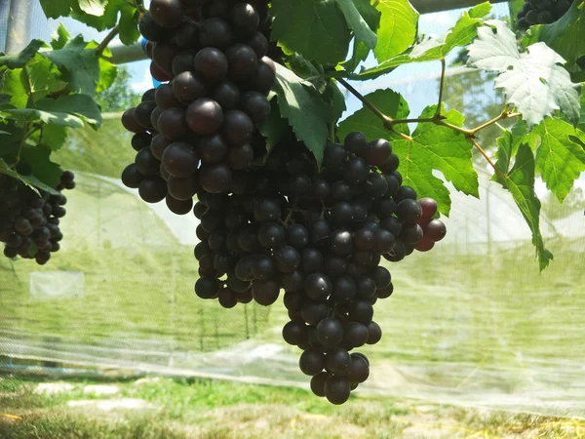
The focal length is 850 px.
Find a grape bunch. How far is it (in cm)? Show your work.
Position in the image: (315, 248)
Endpoints: (313, 390), (331, 142)
Size in the image = sqrt((331 - 313)**2 + (390 - 142)**2) = 249 px
Physical size ~ 16.5 cm
Depth = focal length * physical size / size in the image = 850 * 16.5 / 249 = 56.3 cm
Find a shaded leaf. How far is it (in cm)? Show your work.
Position in the image: (523, 189)
Endpoints: (504, 130), (546, 266)
Size in the image = sqrt((546 - 504)**2 + (266 - 130)**2) = 142 px
Physical size ~ 11.8 cm
Depth = focal length * physical size / size in the image = 850 * 11.8 / 142 = 70.6 cm
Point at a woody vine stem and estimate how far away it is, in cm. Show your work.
Position in the image: (436, 117)
Endpoints: (336, 78), (520, 115)
Size in the image = sqrt((520 - 336)**2 + (115 - 78)**2) = 188 px
Physical size ~ 14.5 cm
Depth = focal length * physical size / size in the image = 850 * 14.5 / 188 = 65.6 cm
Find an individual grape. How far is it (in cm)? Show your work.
Position in the image: (241, 61)
Endpoints: (241, 44), (242, 80)
Size in the image = sqrt((242 - 241)**2 + (80 - 44)**2) = 36 px
Physical size ~ 2.2 cm
Depth = focal length * physical size / size in the image = 850 * 2.2 / 36 = 51.9 cm
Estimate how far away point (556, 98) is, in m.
0.582
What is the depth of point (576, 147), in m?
0.747
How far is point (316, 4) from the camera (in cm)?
57.2
